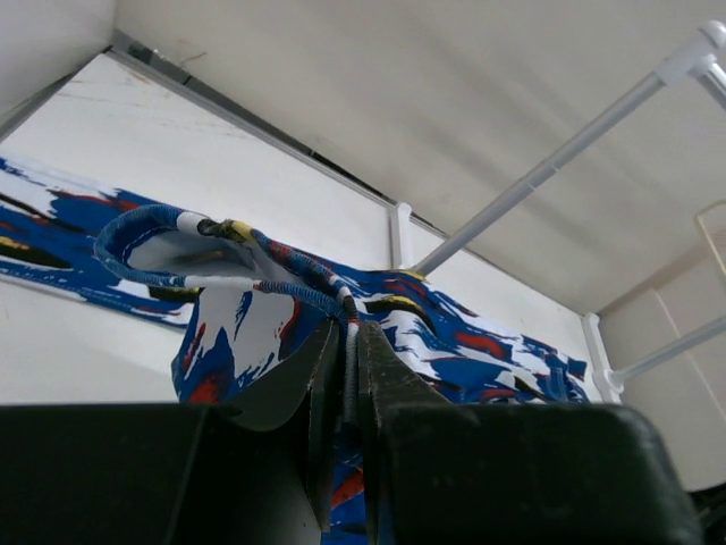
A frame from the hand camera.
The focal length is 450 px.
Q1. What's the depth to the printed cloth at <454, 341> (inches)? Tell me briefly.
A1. Around 27.8 inches.

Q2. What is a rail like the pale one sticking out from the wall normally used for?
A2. It is normally used for hanging or supporting things such as clothes.

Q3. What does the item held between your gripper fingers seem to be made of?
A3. Printed fabric

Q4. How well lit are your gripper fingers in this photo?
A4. They are very dark, showing mostly as black shapes with little detail.

